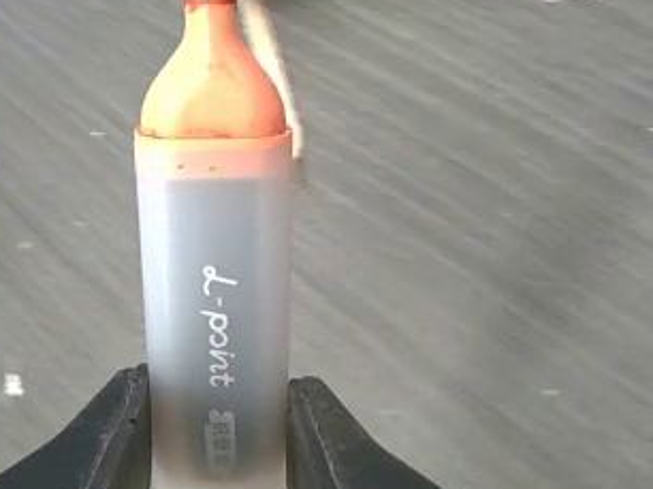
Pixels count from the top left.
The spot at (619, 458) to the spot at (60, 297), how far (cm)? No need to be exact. 25
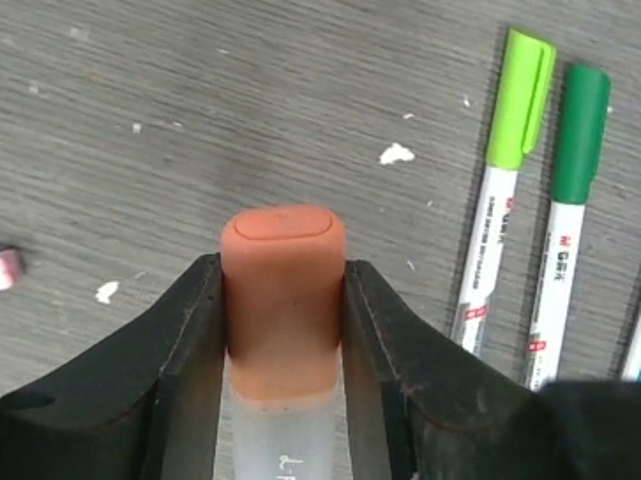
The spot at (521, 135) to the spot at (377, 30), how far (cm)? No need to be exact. 5
